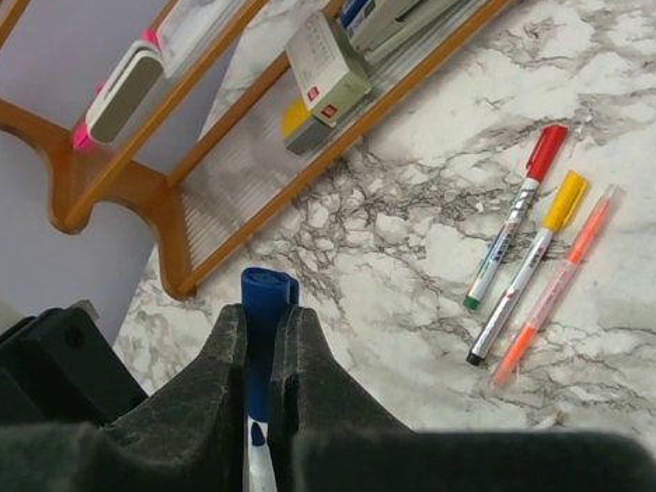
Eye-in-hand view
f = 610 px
Let me know the depth of the spot at (646,439). Give it in centimetres. No need to be exact.
34 centimeters, roughly.
Which one's nearer, the spot at (402,398) or the spot at (191,295)?
Looks like the spot at (402,398).
Determine whether the spot at (576,160) or the spot at (309,370) is closer to the camera.
The spot at (309,370), it seems.
how about the spot at (70,52), is it farther than 100 centimeters from the camera
True or false?
false
Distance of the spot at (138,10) from the lens in centimetres? No need to be exact.
Around 76 centimeters.
Find the distance between the spot at (138,10) and the spot at (191,295). Give it in centimetres. No need to be exact.
It comes to 37 centimeters.
